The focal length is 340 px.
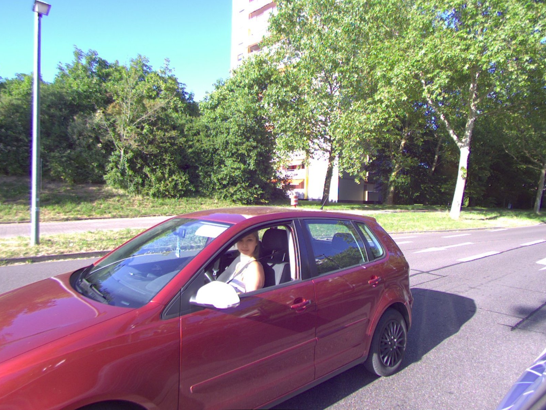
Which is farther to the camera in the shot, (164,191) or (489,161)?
(489,161)

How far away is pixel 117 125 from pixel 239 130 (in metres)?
7.52

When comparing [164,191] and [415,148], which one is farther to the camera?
[415,148]

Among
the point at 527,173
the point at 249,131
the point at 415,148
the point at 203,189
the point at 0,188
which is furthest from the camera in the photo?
the point at 527,173

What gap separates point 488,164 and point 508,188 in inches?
505

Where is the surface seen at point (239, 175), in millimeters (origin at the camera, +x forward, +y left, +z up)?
(22254, 2258, 1904)

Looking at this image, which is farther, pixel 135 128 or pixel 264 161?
pixel 264 161

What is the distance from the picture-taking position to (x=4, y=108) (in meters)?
20.0

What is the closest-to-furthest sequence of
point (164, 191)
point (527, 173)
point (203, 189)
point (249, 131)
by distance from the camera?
point (164, 191) < point (203, 189) < point (249, 131) < point (527, 173)

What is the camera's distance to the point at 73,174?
18348 millimetres

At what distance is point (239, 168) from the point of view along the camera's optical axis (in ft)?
72.1

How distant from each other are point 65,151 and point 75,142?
5.56 feet

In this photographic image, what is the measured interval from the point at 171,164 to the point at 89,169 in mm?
4556

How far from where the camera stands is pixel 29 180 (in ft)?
57.3

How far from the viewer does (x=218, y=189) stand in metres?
21.7

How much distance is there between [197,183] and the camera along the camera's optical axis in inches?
856

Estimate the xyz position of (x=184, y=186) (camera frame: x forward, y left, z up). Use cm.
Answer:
(2073, 546, 110)

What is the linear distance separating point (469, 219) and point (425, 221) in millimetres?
4508

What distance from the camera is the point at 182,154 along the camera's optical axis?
21.5 m

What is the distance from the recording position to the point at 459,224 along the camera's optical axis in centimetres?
1939

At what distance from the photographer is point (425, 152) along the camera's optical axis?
133 feet

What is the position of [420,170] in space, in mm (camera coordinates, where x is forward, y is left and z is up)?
(42034, -18067, 4115)

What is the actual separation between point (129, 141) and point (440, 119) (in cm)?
2353
